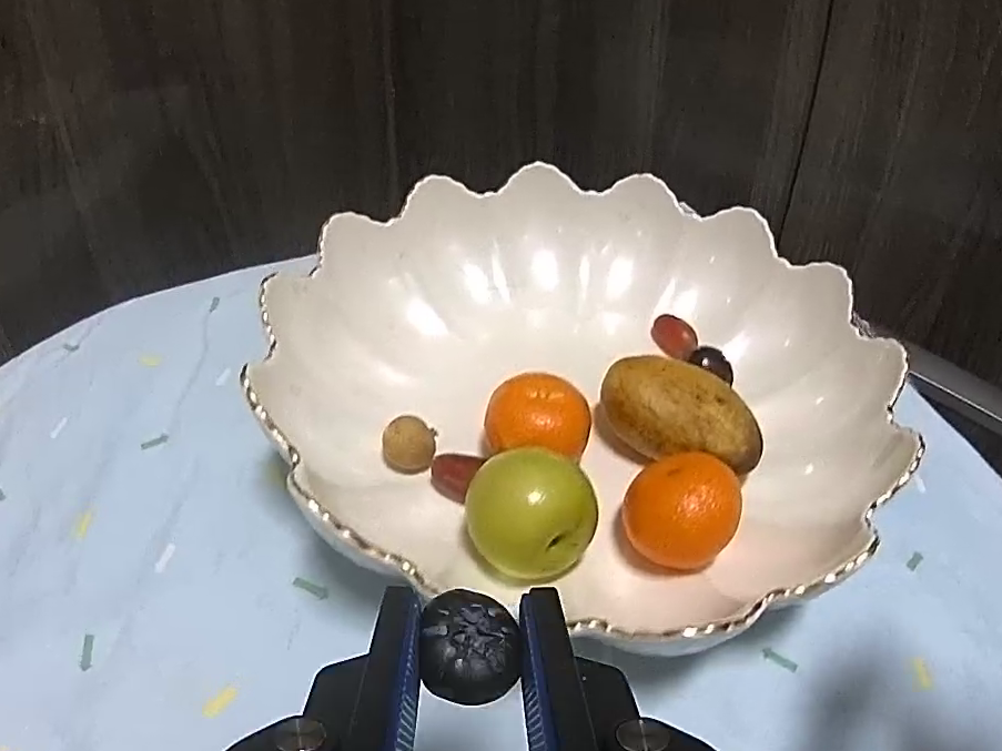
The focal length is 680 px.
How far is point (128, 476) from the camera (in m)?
0.295
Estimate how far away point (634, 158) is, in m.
0.509
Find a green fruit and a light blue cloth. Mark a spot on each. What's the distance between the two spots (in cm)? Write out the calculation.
Green fruit: pixel (529, 504), depth ~ 23.2 cm
Light blue cloth: pixel (98, 584), depth ~ 25.4 cm
Difference in the image plane ~ 18.2 cm
Depth difference = 25.4 - 23.2 = 2.2 cm
Distance = sqrt(difference in the image plane**2 + depth difference**2) = sqrt(18.2**2 + 2.2**2) = 18.3 cm
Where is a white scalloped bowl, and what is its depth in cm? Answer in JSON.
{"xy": [412, 314], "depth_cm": 34.9}
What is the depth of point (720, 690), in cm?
23.0
